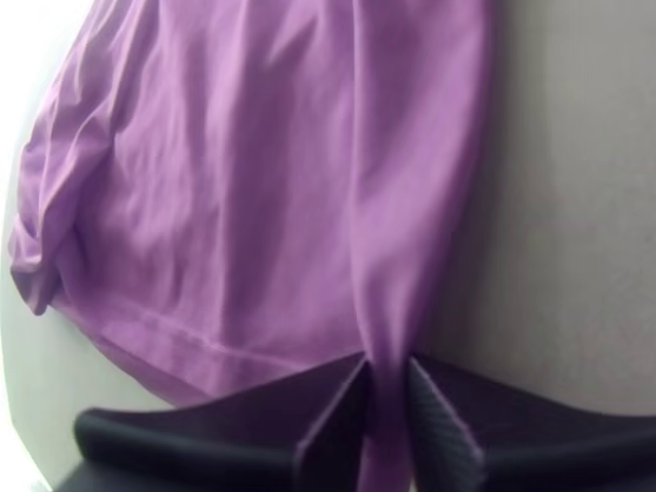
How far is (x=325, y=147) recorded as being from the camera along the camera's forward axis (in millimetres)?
136

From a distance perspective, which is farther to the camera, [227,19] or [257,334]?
[227,19]

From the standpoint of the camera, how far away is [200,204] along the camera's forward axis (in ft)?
0.532

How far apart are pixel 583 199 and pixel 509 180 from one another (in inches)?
0.86

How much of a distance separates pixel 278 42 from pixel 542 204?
11.4cm

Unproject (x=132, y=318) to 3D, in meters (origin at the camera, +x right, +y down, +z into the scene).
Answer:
(-0.098, 0.035, 0.184)

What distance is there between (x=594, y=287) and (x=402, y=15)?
0.344 feet

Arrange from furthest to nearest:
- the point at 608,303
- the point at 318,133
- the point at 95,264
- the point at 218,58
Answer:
the point at 95,264
the point at 218,58
the point at 318,133
the point at 608,303

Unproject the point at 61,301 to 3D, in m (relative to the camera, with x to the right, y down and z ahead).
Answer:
(-0.169, 0.033, 0.214)

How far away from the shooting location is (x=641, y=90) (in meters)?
0.084

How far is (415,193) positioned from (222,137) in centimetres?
8.3

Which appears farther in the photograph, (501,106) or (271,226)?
(271,226)

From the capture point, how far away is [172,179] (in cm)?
17.3

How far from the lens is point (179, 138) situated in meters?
0.172

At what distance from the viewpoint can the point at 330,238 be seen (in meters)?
0.133

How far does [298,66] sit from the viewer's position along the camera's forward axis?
0.466 ft

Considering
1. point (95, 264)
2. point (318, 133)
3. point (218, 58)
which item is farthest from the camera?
point (95, 264)

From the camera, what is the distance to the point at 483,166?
11.0 centimetres

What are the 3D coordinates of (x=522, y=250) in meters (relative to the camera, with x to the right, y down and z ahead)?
(0.053, 0.001, 0.102)

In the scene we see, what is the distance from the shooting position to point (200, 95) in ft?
0.556

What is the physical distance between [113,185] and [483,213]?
192 mm

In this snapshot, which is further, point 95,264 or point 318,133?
point 95,264

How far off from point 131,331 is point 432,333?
0.477ft
